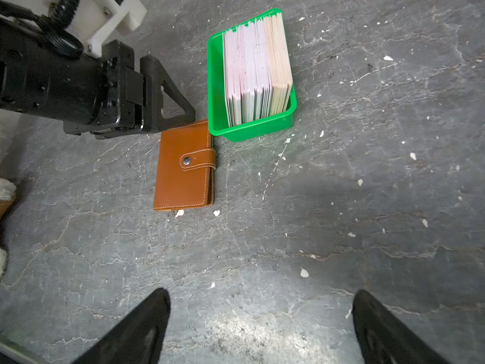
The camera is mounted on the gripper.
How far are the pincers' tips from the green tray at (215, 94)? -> 207 mm.
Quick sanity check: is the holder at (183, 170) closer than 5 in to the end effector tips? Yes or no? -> No.
